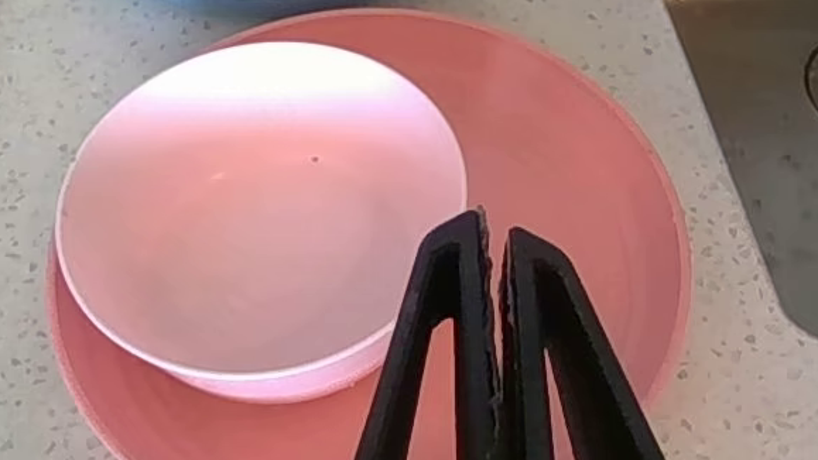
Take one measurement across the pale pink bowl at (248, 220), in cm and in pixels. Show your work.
True span ≈ 12.1 cm
Endpoints: (168, 371), (341, 49)
Apparent span = sqrt((341 - 168)^2 + (371 - 49)^2) = 366 px
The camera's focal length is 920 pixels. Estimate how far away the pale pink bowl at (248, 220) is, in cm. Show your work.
Distance = focal length * true span / apparent span = 920 * 12.1 / 366 = 30.4 cm
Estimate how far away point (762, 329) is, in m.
0.314
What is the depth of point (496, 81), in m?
0.344
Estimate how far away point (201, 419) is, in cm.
29.0
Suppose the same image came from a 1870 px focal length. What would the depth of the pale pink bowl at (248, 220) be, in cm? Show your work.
Distance = focal length * true span / apparent span = 1870 * 12.1 / 366 = 61.8 cm
